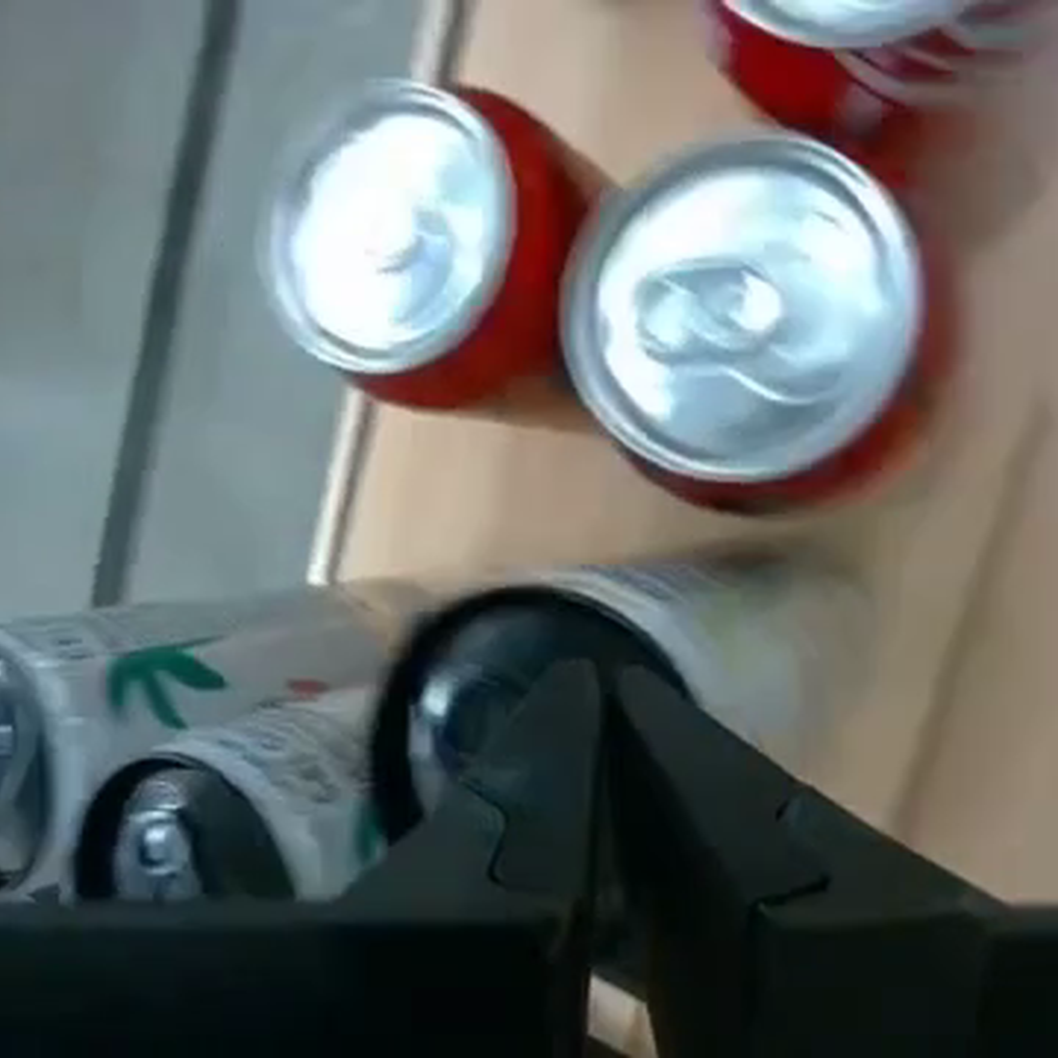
Looking through the camera, the can at pixel (756, 292) is about 6 inches away.
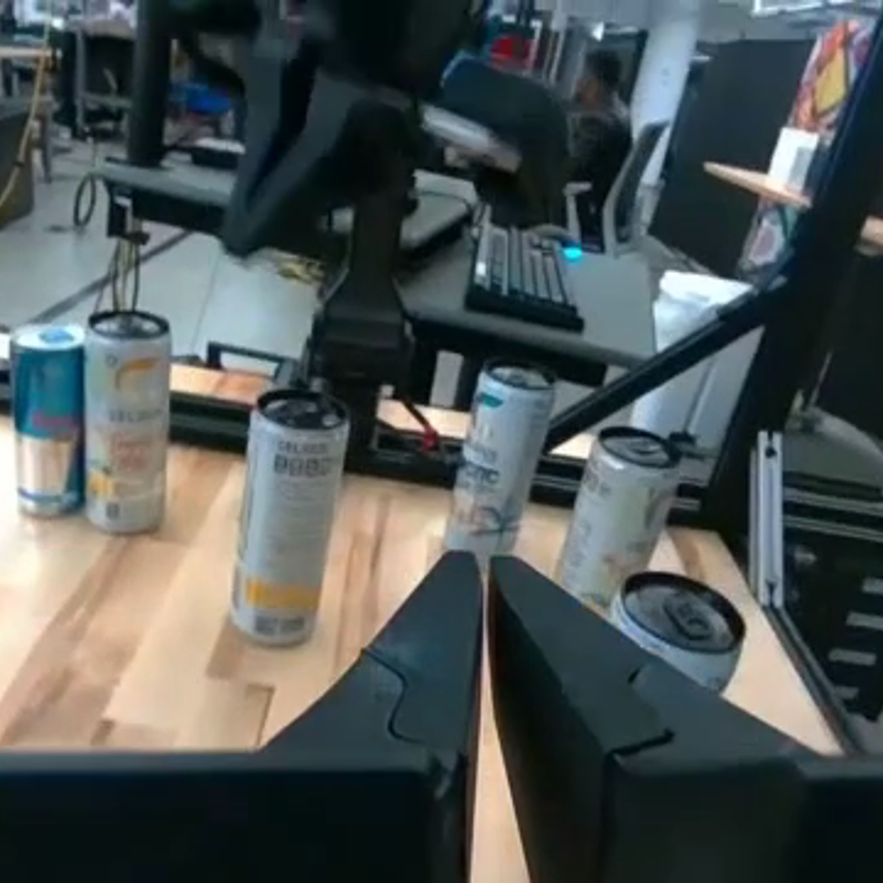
Looking through the camera, the white can at pixel (675, 614) is about 13 inches away.
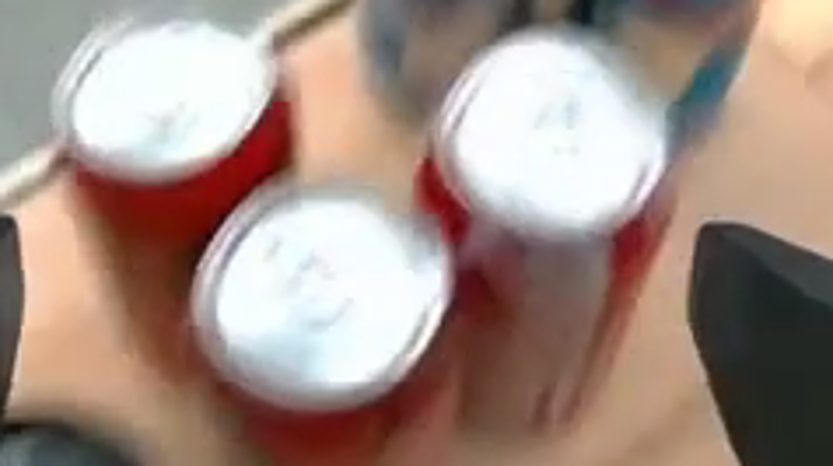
Looking through the camera, the red can at pixel (544, 194) is about 10 inches away.
